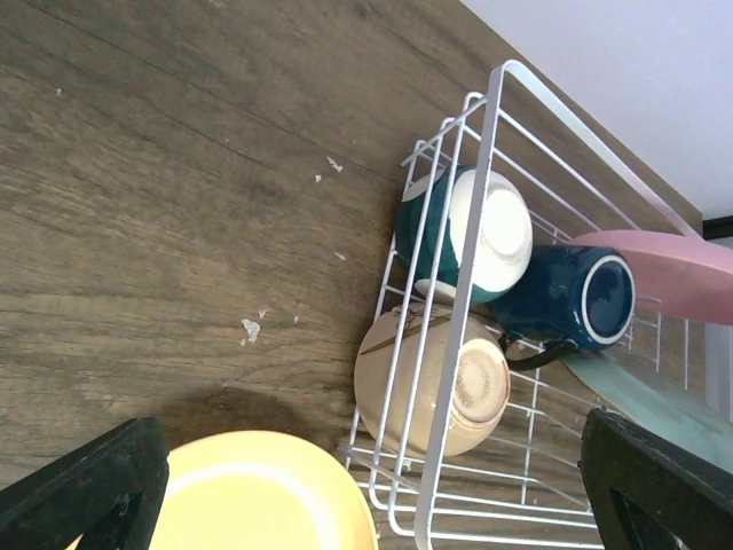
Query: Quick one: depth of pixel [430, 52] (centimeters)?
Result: 42.1 cm
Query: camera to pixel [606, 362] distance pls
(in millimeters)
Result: 362 mm
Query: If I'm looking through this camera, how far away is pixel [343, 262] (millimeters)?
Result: 338 mm
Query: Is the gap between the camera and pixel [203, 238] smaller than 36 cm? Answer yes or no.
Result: yes
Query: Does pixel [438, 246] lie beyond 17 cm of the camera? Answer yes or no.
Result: yes
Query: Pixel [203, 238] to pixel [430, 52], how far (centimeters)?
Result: 28.6 cm
